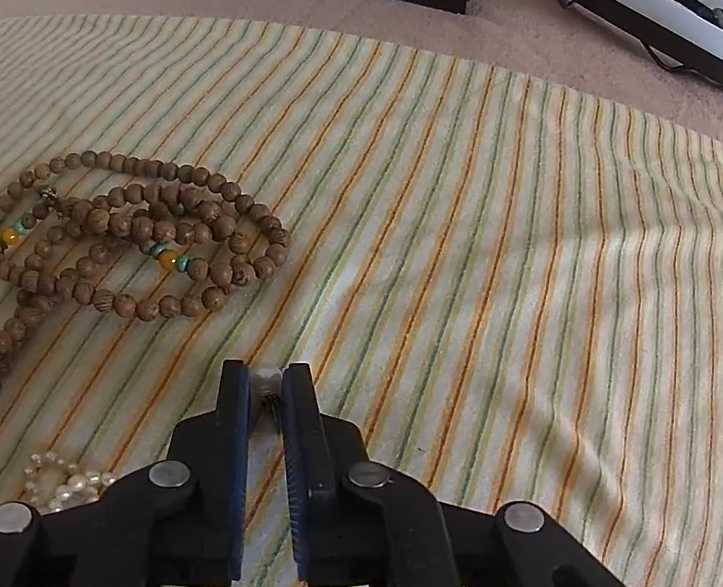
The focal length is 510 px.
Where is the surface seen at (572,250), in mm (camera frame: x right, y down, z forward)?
(73, -13, 164)

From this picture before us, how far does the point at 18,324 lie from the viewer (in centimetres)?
12.1

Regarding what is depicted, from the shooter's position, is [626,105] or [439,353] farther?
[626,105]

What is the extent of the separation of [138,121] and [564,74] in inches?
8.55

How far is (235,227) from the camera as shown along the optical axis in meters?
0.151

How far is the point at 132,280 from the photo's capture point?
0.144m

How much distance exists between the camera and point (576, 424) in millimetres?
133

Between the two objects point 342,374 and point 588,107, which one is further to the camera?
point 588,107

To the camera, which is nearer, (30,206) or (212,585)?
(212,585)

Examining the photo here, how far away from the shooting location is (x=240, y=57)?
21.4cm

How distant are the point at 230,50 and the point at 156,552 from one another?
0.221 m

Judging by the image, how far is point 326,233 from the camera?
0.527 ft

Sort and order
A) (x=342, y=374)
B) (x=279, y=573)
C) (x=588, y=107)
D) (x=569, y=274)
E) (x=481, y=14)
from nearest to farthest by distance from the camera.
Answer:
(x=279, y=573) < (x=342, y=374) < (x=569, y=274) < (x=588, y=107) < (x=481, y=14)

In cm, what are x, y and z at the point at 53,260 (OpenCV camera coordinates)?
(-9.9, -0.9, 14.2)

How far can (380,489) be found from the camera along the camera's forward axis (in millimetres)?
83

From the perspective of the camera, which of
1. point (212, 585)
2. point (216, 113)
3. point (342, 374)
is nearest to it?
point (212, 585)

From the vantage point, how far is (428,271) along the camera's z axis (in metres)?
0.157

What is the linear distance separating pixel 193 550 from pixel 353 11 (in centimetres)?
27.7

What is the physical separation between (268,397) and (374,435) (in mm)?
29

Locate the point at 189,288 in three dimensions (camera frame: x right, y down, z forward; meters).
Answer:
(-0.051, -0.001, 0.145)

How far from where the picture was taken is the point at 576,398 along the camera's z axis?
137 mm

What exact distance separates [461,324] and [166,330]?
84 millimetres

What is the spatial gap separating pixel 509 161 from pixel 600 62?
5.39 inches
